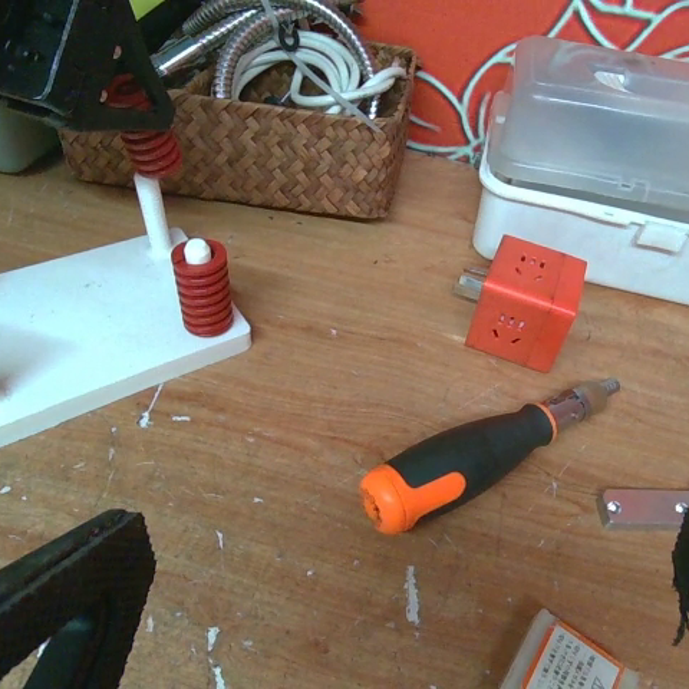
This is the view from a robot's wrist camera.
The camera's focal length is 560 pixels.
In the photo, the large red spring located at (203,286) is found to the left of the gripper.
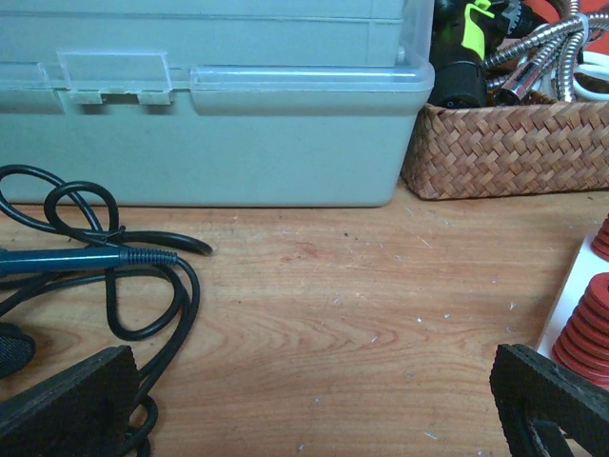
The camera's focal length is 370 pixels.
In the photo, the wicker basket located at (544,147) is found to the right of the gripper.
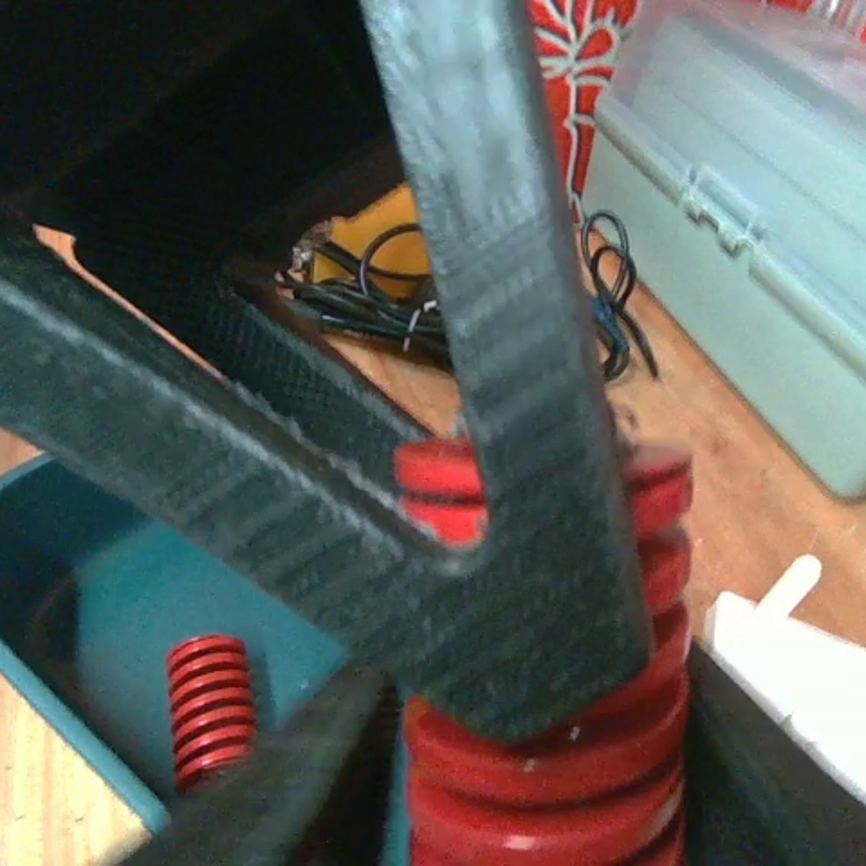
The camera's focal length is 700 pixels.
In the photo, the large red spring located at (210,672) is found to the left of the gripper.
